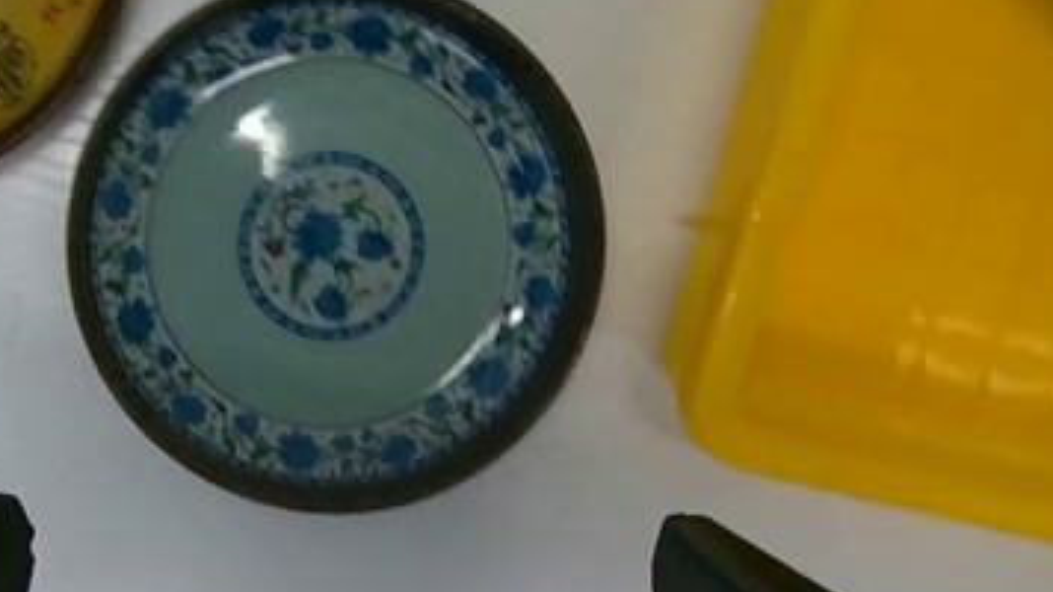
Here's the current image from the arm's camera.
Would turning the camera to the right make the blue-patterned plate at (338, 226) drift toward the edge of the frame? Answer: yes
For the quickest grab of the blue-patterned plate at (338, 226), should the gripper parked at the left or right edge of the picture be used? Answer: left
